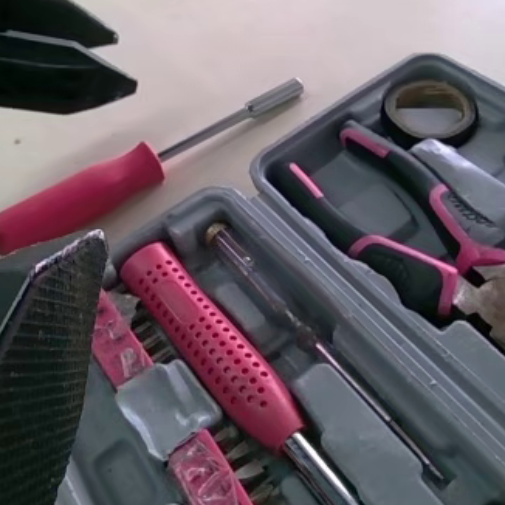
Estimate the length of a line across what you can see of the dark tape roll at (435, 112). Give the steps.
Actual size ≈ 4.4 cm
Endpoints: (381, 114), (477, 111)
Apparent size = sqrt((477 - 381)^2 + (114 - 111)^2) = 96 px
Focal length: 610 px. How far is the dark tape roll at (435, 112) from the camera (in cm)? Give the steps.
Distance from the camera = focal length * actual size / apparent size = 610 * 4.4 / 96 = 28.0 cm
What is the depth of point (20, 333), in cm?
6.8
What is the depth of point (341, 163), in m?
0.28
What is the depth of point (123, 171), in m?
0.29
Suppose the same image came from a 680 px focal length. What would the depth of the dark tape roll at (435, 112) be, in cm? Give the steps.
Distance from the camera = focal length * actual size / apparent size = 680 * 4.4 / 96 = 31.2 cm
